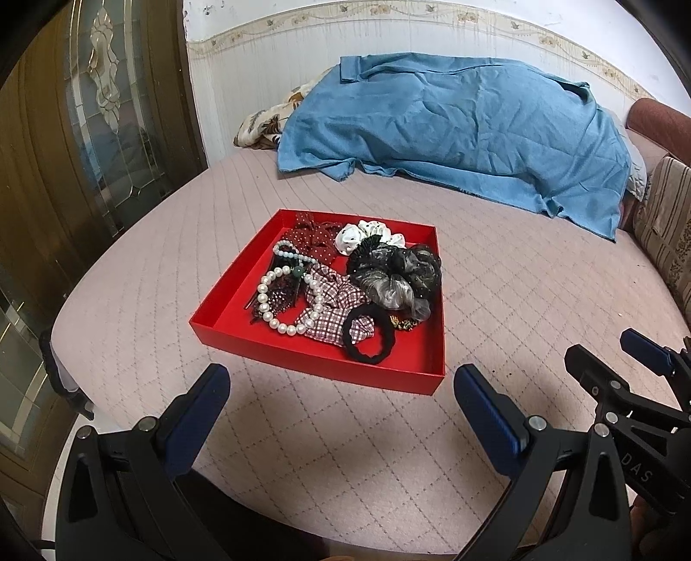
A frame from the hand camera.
Input: Which has the larger distance to the camera, the shallow red tray located at (242, 276) or the sheer grey-black scrunchie located at (397, 272)?
Output: shallow red tray
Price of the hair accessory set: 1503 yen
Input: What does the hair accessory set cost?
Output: 1503 yen
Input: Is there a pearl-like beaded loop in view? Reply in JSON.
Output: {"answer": "yes"}
Input: Give the depth of the crumpled blue blanket located at (454, 130) relative to the camera. Measure in inches. Leave out the unit.
Output: 19
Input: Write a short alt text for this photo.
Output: A tray of assorted hair accessories sits on a quilted surface in front of two gripper arms.
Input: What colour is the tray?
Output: Bright red
Input: quick q: point (134, 250) farther from cam than the red dotted bow located at (315, 237)?
Output: Yes.
